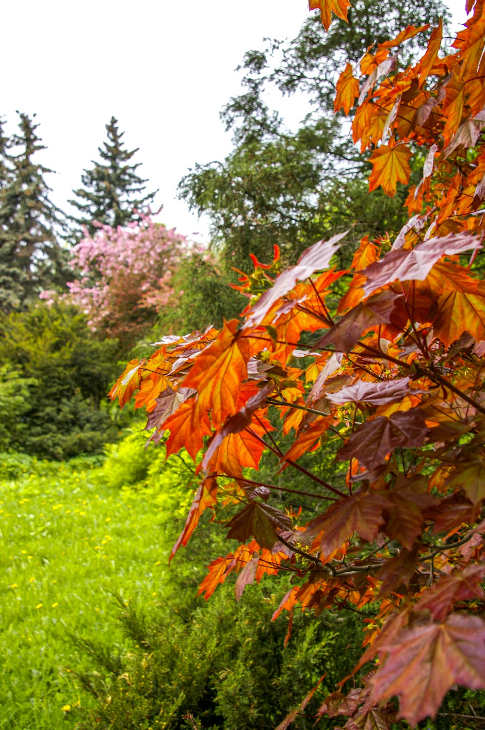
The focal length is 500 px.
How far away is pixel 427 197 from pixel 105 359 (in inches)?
348

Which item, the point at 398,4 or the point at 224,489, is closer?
the point at 224,489

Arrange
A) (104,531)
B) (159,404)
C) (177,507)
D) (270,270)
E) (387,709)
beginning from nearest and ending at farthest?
(270,270)
(159,404)
(387,709)
(177,507)
(104,531)

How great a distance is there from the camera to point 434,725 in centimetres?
167

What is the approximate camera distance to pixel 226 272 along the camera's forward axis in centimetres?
388

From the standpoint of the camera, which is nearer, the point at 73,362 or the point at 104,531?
the point at 104,531

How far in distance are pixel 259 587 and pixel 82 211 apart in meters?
23.0

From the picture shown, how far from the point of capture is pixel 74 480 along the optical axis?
712 cm

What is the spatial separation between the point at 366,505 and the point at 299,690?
1493 mm

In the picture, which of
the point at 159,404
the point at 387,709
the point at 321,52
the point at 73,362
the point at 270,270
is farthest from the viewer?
the point at 73,362

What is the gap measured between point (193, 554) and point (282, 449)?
0.89m

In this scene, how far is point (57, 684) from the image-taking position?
9.05 feet

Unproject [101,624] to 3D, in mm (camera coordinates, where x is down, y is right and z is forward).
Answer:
(1704, -926, 3297)

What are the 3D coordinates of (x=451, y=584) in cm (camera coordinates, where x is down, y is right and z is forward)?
(24, 23, 55)

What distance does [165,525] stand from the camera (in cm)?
332

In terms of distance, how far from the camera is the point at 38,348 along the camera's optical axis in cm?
909

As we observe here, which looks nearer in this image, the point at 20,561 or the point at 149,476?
the point at 20,561

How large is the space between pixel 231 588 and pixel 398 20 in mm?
4361

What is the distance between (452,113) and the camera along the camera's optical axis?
3.64 feet

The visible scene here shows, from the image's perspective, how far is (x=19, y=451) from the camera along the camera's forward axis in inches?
311

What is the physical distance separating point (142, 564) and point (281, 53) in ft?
14.9

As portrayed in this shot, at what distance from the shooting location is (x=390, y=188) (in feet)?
4.57

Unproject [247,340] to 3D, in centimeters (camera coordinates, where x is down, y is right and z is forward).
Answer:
(-3, 1, 65)
